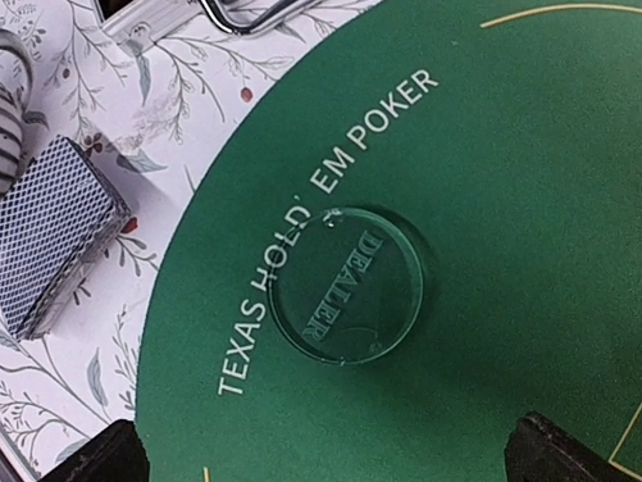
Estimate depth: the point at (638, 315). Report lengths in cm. Roughly 14.6 centimeters.
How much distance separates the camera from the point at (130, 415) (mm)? Approximately 182 millimeters.
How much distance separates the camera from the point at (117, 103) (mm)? 210 millimeters from the camera.
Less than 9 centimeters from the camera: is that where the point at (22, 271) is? no
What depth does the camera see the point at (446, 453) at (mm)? Around 154 millimeters.
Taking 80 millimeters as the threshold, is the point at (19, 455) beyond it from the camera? yes
